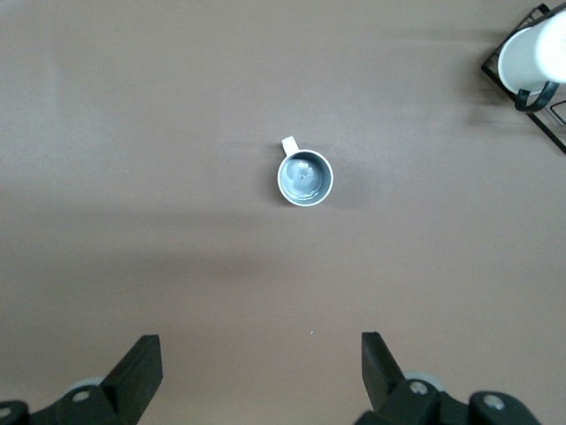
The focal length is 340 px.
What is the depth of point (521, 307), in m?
0.62
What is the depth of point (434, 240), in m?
0.61
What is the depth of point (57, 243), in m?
0.61
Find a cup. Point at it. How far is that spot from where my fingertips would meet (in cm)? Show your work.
Where the fingertips would meet: pixel (262, 338), depth: about 16.4 cm
Cup: pixel (531, 64), depth: about 45.8 cm
Forward = object depth - fingertip depth = 45.8 - 16.4 = 29.4 cm
Right of the fingertips: about 34.4 cm
Down from the fingertips: about -26.2 cm
Distance = sqrt(forward^2 + right^2 + down^2) = sqrt(29.4^2 + 34.4^2 + (-26.2)^2) = 52.3 cm
